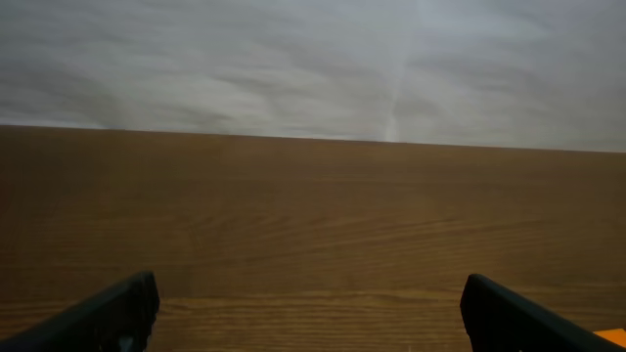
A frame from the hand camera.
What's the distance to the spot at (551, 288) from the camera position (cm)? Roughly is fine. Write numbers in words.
Thirty-five centimetres.
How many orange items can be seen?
One, partly in view
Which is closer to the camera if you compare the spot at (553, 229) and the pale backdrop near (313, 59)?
The spot at (553, 229).
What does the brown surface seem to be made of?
It seems to be made of wood, or something with a wood-grain finish.
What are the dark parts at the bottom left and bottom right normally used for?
Gripping and holding objects
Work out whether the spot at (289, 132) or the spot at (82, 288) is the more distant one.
The spot at (289, 132).
